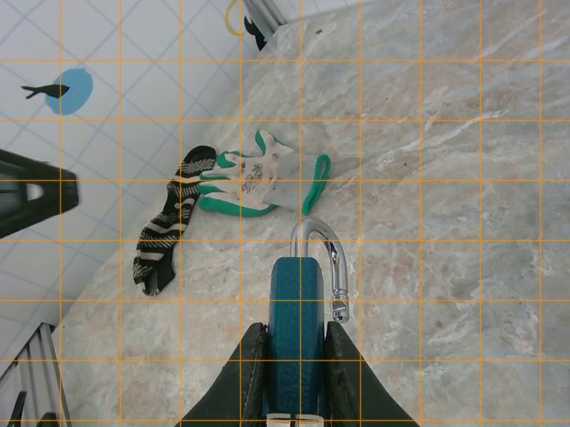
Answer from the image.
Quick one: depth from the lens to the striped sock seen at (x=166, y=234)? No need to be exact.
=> Around 20 inches.
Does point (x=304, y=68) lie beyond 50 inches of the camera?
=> No.
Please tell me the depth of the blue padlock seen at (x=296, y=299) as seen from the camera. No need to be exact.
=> The depth is 3 inches.
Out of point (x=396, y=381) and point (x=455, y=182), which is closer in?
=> Going with point (x=396, y=381).
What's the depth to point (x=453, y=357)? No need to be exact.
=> Approximately 9 inches.
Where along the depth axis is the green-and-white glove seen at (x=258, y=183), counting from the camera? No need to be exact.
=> 17 inches from the camera.
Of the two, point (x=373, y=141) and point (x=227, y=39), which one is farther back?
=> My answer is point (x=227, y=39).
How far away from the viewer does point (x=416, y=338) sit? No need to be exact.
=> The camera is 10 inches from point (x=416, y=338).
